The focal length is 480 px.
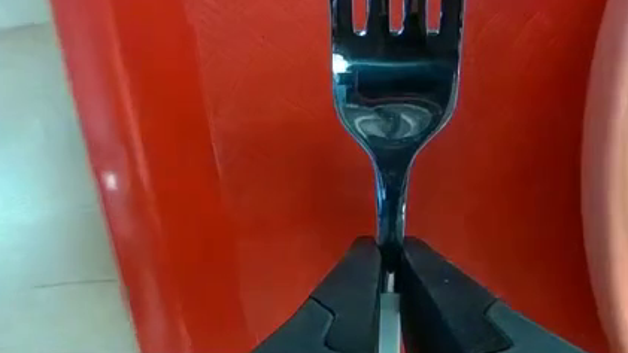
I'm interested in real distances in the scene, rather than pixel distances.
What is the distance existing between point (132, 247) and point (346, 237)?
52 millimetres

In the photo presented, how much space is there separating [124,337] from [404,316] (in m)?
0.07

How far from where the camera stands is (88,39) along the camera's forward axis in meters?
0.09

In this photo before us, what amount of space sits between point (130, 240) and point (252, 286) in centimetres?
3.6

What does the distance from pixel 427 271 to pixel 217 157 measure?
5.8cm

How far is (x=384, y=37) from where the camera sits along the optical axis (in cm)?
9.3

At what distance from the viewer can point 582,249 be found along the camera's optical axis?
0.14m

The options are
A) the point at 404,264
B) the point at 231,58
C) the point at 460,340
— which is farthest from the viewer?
the point at 231,58

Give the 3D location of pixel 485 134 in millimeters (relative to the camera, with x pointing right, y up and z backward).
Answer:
(46, 11, -125)

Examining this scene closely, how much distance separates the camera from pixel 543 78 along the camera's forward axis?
124 mm

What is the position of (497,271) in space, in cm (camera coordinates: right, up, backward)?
(5.2, -2.7, -13.3)

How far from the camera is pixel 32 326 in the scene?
0.12m

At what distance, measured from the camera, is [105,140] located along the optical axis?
0.306ft

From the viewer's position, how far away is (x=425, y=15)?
92 millimetres

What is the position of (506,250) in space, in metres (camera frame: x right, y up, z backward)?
(0.054, -0.021, -0.132)

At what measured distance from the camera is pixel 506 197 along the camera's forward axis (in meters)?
0.13

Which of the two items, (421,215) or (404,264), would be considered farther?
(421,215)

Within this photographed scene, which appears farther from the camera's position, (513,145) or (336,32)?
(513,145)

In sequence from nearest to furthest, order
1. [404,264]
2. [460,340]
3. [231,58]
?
[460,340]
[404,264]
[231,58]

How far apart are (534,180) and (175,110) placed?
0.311ft

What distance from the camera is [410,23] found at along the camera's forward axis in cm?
9.3

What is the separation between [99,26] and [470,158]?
9.1 cm

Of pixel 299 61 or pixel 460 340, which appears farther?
pixel 299 61
